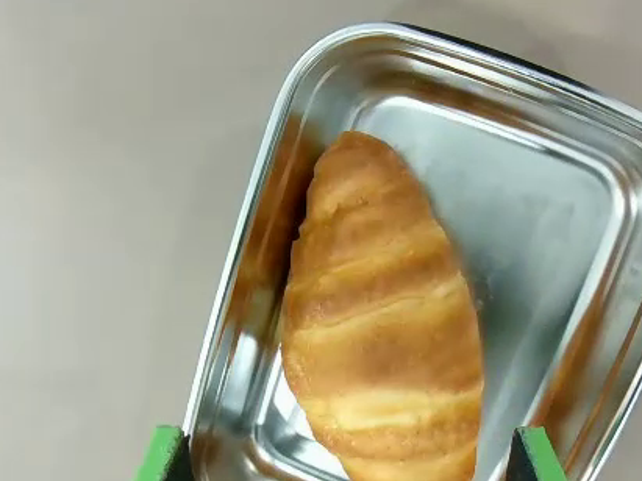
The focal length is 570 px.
(1) The steel airtight container located at <631, 188> is how far from the spot at pixel <78, 336>?
Solution: It comes to 24.5 cm.
